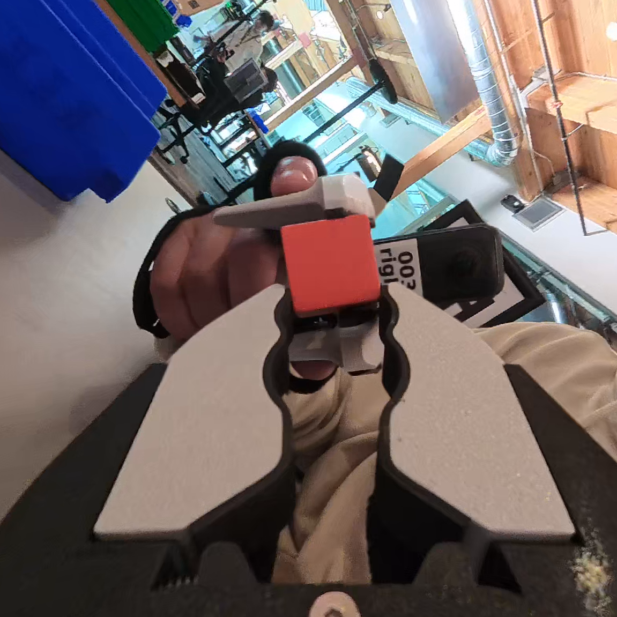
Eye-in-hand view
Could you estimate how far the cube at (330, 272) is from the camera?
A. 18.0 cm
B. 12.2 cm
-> B
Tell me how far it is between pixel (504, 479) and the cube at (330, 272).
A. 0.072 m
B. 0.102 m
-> A
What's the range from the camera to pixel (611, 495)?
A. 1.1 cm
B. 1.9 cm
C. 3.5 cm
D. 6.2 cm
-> D
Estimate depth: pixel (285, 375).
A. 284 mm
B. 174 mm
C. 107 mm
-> C
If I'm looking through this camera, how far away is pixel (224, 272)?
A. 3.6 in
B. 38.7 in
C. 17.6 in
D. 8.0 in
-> D
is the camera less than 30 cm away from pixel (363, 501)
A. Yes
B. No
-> B
